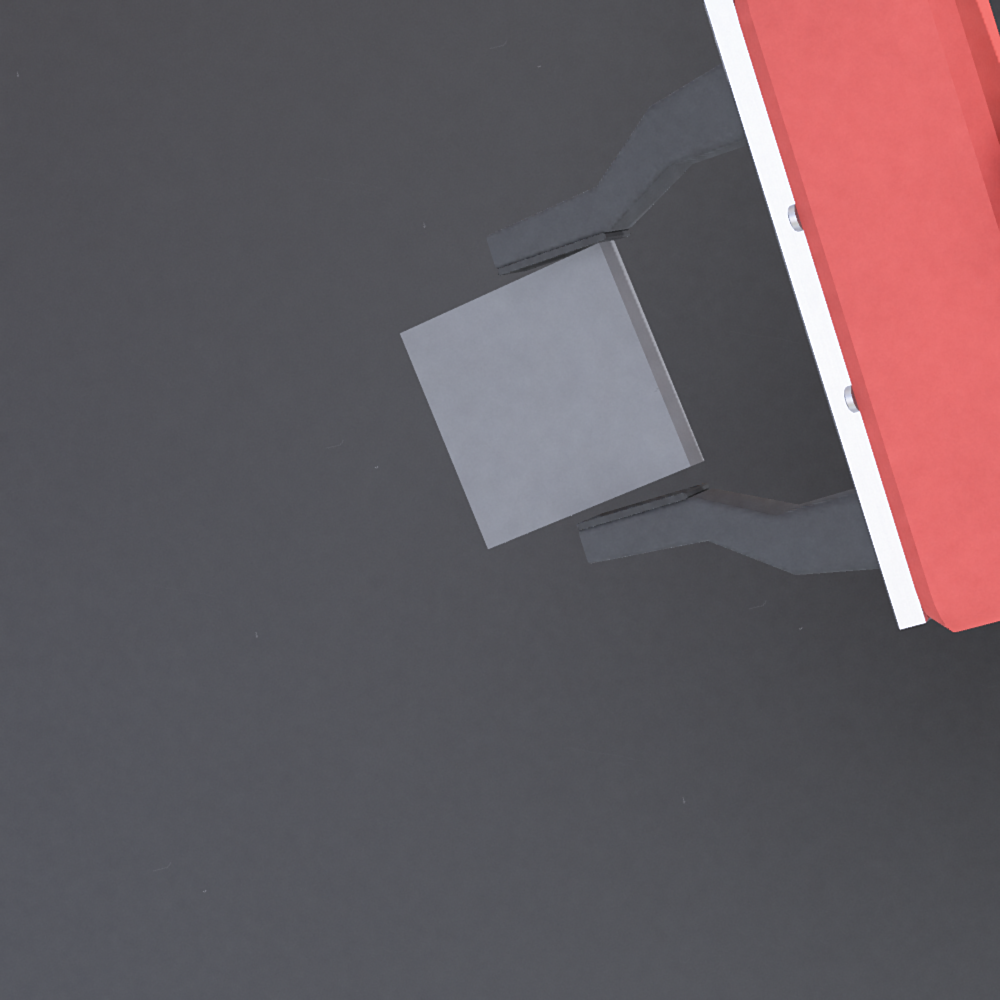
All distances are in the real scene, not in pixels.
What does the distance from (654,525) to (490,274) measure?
1020mm

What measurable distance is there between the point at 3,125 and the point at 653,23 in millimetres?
371

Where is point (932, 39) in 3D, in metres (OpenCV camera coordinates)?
(0.075, -0.079, 0.476)

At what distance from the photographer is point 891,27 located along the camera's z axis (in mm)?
478

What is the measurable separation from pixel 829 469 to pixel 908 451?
3.359ft

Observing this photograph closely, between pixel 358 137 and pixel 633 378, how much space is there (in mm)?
1048

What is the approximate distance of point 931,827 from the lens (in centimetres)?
146.8

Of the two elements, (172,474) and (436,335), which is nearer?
(436,335)

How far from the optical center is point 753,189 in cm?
153.7

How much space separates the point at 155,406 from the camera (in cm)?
151.9

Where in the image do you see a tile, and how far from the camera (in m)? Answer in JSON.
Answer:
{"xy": [551, 394], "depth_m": 0.527}

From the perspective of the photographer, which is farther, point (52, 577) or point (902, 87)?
point (52, 577)

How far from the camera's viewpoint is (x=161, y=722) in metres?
1.49

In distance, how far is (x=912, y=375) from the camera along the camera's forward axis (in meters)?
0.49

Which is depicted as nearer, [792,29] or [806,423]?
[792,29]

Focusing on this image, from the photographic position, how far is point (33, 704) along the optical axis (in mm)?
1489

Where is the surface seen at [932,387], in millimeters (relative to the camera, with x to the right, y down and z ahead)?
(76, -20, 485)

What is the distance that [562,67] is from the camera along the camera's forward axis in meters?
1.55
